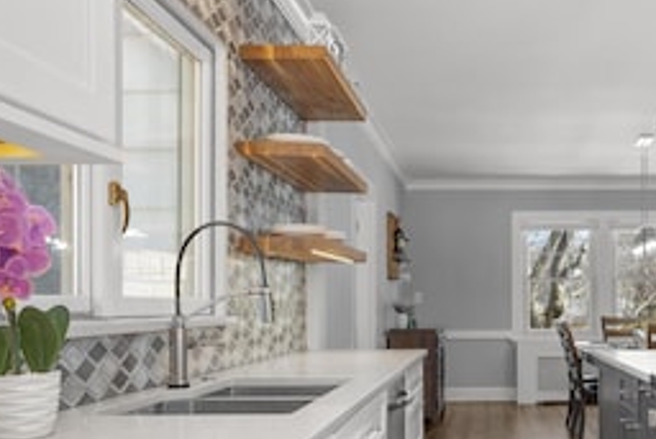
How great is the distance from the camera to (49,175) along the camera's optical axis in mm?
1996

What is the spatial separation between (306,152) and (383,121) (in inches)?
123

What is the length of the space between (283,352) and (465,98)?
256cm

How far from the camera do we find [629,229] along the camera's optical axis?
8.00 metres

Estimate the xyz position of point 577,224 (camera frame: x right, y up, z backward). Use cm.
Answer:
(289, -5, -807)

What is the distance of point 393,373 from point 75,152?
1.66m

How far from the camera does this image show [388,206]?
7156 millimetres

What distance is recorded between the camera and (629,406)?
2.70 meters

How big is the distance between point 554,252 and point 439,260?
4.43ft

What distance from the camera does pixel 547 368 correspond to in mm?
7829

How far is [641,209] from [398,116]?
3739 mm

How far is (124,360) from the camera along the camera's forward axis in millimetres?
2111

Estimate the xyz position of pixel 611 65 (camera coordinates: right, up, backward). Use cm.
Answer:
(176, 96, -438)

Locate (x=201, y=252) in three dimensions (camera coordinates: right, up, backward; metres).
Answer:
(-0.41, -0.13, -2.70)

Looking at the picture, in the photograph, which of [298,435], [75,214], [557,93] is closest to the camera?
[298,435]

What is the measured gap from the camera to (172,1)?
2.44 meters

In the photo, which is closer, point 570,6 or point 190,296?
point 190,296

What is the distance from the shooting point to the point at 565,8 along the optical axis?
143 inches

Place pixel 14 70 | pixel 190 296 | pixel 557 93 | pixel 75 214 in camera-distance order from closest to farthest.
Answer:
pixel 14 70 → pixel 75 214 → pixel 190 296 → pixel 557 93

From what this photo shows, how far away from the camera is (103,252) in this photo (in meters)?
2.05

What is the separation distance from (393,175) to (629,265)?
9.68ft

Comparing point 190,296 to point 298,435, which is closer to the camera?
point 298,435
